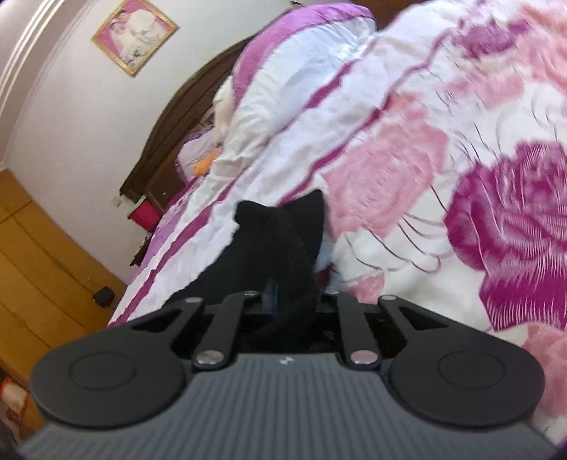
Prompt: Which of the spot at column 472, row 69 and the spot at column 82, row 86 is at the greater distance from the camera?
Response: The spot at column 82, row 86.

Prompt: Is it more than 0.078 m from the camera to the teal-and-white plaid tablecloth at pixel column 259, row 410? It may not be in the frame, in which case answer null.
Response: null

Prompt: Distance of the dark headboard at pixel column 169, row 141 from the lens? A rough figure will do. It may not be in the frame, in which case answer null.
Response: Approximately 1.9 m.

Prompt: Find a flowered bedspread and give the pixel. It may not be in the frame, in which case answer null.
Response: column 461, row 183

